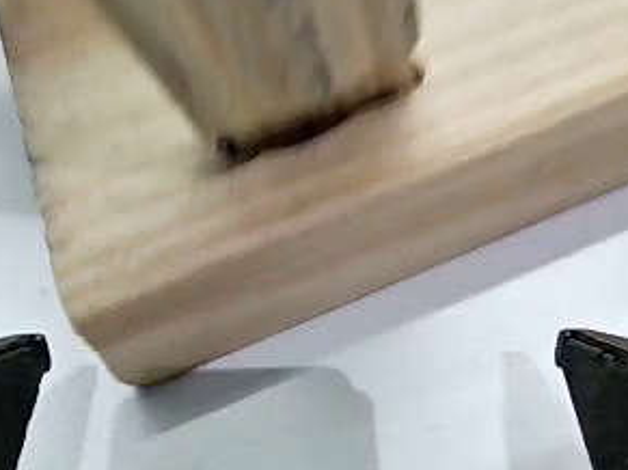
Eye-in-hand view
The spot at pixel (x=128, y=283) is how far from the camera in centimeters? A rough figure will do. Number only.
11
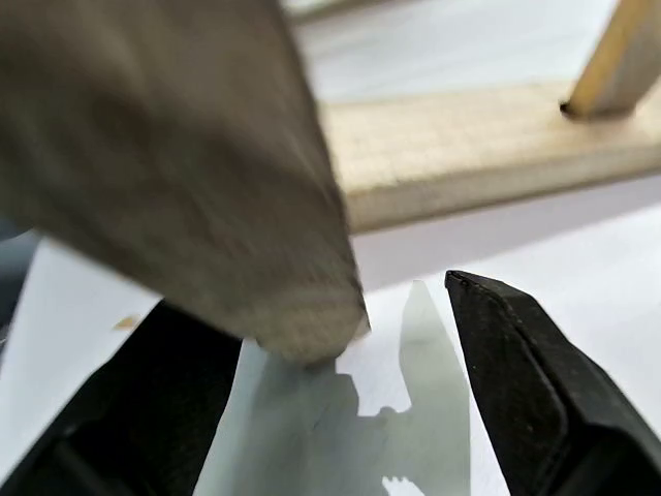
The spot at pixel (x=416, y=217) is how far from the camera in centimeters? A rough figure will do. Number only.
14
